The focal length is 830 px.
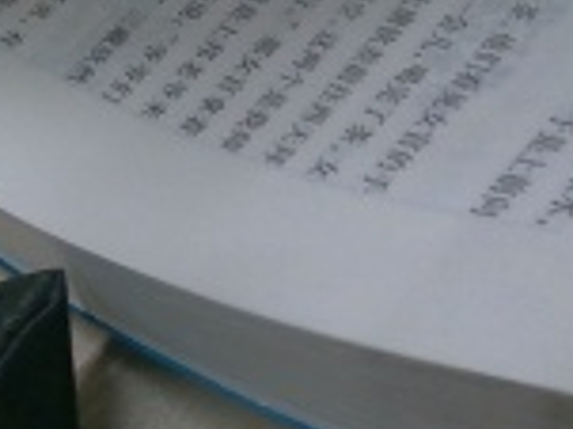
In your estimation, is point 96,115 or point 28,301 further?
point 96,115

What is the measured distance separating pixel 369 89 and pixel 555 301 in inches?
1.45

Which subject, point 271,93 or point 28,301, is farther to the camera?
point 271,93

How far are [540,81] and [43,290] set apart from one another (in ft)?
0.20

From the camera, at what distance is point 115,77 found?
0.352 ft

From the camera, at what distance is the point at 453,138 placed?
0.09m

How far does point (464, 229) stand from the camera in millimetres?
84

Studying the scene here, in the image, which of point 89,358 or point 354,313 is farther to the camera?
point 89,358

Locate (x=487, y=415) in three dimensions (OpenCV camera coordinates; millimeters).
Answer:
(18, 18, 74)

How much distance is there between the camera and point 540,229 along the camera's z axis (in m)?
0.08

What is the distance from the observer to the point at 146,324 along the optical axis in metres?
0.09

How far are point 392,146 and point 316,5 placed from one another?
2.9 centimetres

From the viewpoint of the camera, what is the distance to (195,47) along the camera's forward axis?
0.361ft

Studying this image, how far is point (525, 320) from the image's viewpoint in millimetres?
75

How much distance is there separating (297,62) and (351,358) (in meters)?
0.04

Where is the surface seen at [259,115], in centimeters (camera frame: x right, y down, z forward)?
(-0.3, -1.2, 10.0)

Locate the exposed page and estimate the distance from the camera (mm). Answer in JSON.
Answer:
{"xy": [525, 28], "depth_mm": 103}

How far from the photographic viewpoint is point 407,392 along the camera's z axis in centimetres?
7.8
